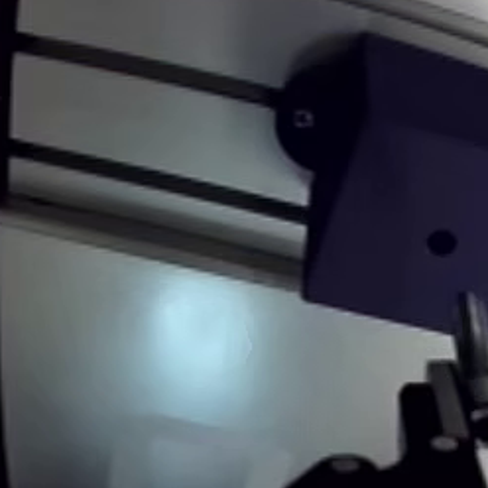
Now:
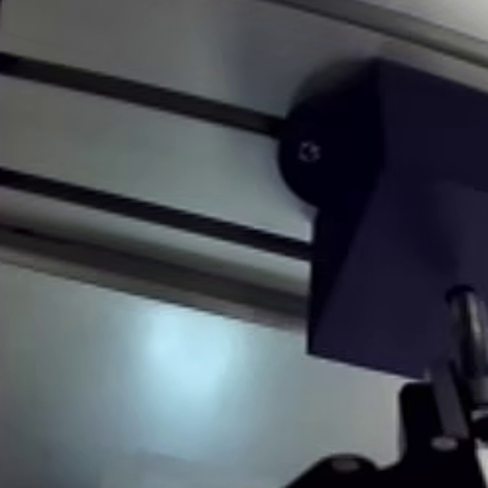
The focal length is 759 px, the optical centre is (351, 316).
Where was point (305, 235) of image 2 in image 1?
[303, 199]
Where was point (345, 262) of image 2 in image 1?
[332, 215]
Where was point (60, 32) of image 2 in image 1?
[75, 13]
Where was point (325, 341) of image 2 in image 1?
[319, 288]
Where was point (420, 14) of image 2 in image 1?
out of view
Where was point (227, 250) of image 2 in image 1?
[230, 216]
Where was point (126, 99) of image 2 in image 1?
[137, 74]
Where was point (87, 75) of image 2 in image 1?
[100, 53]
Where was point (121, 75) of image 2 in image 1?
[131, 52]
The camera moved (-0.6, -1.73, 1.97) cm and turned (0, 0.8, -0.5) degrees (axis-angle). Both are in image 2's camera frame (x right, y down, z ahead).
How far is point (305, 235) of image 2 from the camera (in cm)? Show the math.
In image 1: (303, 199)
Lens distortion: small
Corrected for the turn = (303, 199) rotated by (0, -0.8, 0.5) degrees = (293, 198)
Disparity in y = 198 − 235 = -37 px
Pixels from centre = 198 − 316 = -118 px
Depth = (focal length × move down − pixels from centre × move ahead) / disparity = (759 × (-1.73) − (-118) × 1.97) / (-37) = (-1313.07 − (-232.46)) / (-37) = -1080.61 / (-37) = 29.2 cm
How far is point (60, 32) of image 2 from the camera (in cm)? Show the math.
In image 1: (75, 13)
Lens distortion: too large to triangulate
Depth ≈ 23.5 cm
